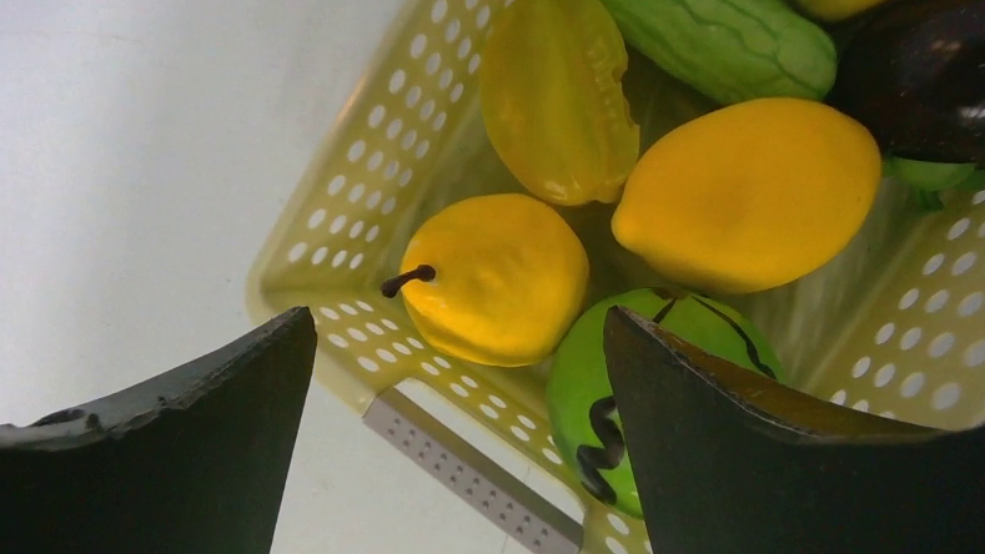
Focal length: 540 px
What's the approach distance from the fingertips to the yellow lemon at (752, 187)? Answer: 4.6 cm.
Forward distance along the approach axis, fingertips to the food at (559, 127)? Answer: 8.6 cm.
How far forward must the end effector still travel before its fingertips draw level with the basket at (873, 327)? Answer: 2.7 cm.
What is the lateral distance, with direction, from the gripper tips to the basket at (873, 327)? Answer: 15.8 cm to the right.
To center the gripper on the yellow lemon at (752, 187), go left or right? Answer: Right.
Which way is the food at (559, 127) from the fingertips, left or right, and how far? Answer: 3.8 cm to the right.
